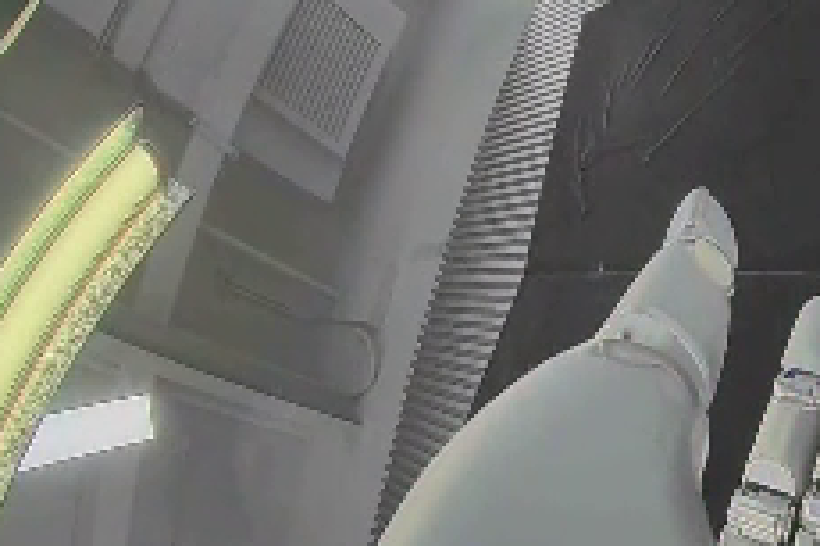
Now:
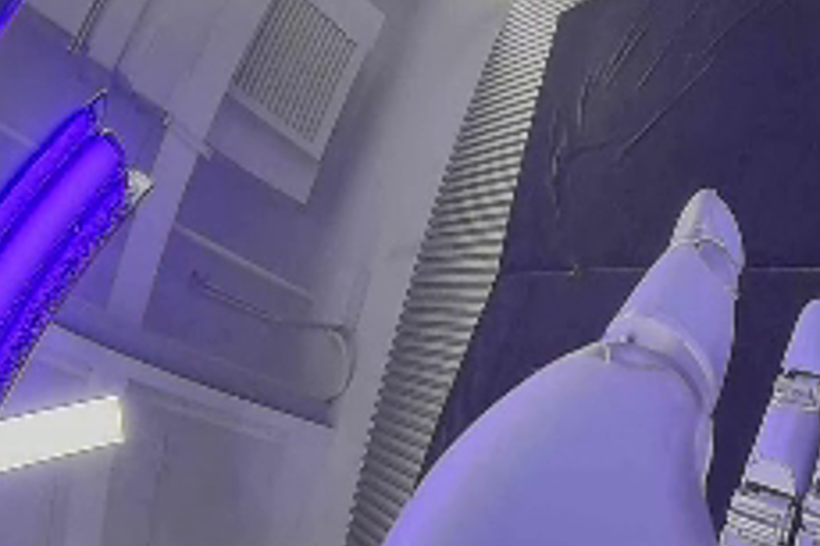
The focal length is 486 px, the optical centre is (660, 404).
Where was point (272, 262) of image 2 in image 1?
[298, 260]
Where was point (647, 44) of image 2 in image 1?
[672, 47]
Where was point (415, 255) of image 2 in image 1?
[441, 254]
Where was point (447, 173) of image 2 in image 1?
[472, 172]
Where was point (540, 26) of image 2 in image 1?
[564, 27]
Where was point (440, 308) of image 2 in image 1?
[467, 307]
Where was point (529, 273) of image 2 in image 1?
[555, 274]
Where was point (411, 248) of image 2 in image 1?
[437, 246]
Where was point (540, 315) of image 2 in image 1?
[567, 317]
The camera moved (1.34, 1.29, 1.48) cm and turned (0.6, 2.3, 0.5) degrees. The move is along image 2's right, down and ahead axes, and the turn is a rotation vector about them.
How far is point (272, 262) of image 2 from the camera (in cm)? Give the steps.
Match in image 1: (298, 260)
Lens distortion: too large to triangulate
Estimated depth ≈ 139.1 cm
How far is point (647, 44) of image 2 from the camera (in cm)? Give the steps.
Match in image 1: (672, 47)
Lens distortion: too large to triangulate
Estimated depth ≈ 109.1 cm
